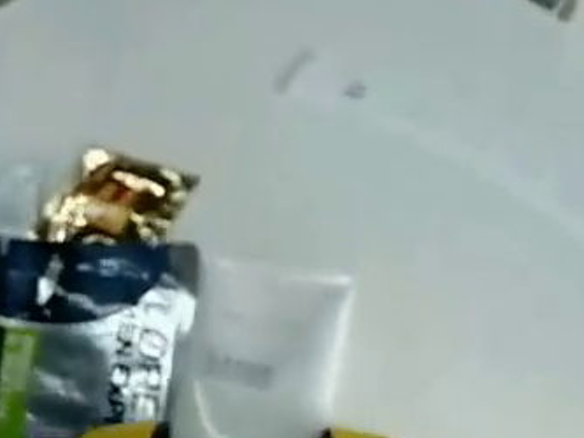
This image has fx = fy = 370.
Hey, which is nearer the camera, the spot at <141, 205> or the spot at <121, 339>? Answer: The spot at <121, 339>
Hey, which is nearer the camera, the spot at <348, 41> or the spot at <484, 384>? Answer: The spot at <484, 384>
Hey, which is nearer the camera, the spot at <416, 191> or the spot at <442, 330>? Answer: The spot at <442, 330>
